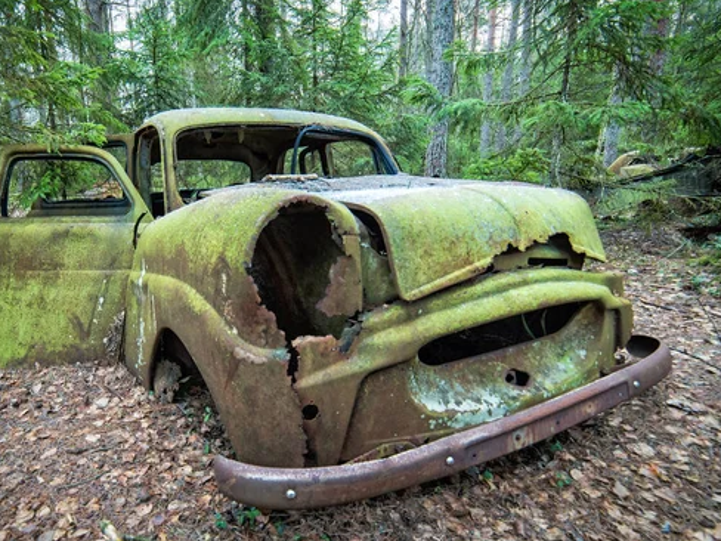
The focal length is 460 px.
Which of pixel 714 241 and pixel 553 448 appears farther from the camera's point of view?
pixel 714 241

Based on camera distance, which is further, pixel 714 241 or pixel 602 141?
pixel 602 141

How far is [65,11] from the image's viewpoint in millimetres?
4654

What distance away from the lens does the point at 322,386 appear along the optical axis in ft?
4.88

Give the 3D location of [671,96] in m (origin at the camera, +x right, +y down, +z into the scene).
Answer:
(3.66, -2.06, 5.61)

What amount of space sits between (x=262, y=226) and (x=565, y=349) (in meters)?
1.44

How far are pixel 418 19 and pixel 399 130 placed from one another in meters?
13.0

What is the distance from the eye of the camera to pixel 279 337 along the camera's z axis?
1.50 m

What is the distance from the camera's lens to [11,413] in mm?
2496

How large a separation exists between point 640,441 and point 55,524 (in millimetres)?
2541

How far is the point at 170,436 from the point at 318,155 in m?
2.73

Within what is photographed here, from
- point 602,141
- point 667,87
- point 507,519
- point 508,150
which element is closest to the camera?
point 507,519

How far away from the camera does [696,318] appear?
3931mm

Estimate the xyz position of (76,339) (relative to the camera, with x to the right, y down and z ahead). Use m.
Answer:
(-1.82, 0.44, 2.83)

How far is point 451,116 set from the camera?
6004 millimetres

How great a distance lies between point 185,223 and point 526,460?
1.83 meters

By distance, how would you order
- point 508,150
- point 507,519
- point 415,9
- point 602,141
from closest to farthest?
point 507,519, point 508,150, point 602,141, point 415,9

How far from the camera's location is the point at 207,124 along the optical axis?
3.15 metres

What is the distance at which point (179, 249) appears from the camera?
197cm

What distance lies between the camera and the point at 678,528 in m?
1.74

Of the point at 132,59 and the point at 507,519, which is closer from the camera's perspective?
the point at 507,519

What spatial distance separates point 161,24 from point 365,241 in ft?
21.3

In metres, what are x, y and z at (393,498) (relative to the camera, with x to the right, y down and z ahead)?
(0.13, 0.89, 1.81)
